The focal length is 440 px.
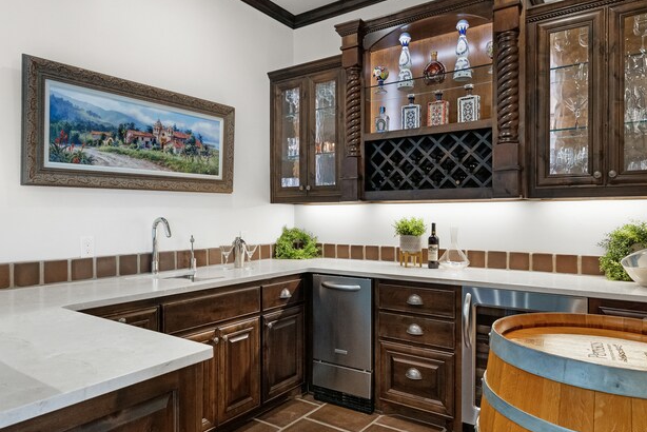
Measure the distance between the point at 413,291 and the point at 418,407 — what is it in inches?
27.0

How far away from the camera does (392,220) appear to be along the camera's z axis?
11.3 ft

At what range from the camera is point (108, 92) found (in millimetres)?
2528

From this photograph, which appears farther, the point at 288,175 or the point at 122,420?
the point at 288,175

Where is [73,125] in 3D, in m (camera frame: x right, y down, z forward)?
(-1.36, -0.49, 2.37)

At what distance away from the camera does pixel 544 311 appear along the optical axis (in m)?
2.21

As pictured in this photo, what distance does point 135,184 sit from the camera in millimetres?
2661

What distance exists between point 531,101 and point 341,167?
132cm

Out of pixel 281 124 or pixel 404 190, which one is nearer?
pixel 404 190

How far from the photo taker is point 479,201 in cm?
306

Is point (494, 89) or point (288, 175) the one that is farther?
point (288, 175)

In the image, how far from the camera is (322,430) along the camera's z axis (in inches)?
101

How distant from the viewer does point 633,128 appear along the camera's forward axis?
7.70 ft

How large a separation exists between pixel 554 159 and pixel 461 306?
3.29 ft

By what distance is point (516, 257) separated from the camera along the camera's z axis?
115 inches

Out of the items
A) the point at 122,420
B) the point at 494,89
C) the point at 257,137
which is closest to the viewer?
the point at 122,420

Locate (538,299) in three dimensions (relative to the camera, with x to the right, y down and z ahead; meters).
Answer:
(1.11, 0.43, 2.26)

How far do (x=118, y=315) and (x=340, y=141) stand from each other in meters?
1.98

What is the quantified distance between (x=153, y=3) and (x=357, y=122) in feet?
5.07

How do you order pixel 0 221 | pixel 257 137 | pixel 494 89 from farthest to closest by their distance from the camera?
pixel 257 137, pixel 494 89, pixel 0 221

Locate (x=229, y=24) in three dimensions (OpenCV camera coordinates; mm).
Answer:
(-724, -1468, 3377)

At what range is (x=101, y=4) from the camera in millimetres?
2536

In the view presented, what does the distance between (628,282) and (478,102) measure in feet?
4.41
